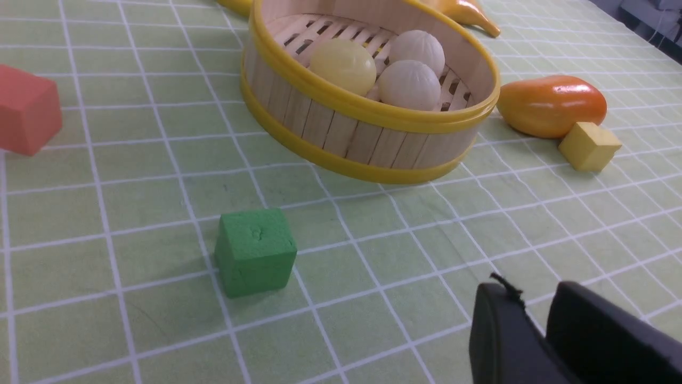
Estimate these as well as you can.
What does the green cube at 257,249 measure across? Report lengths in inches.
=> About 1.9 inches.
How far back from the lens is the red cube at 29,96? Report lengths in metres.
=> About 0.285 metres.
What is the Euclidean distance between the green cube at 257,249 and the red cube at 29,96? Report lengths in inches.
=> About 6.6 inches.
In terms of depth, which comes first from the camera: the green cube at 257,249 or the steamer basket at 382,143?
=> The green cube.
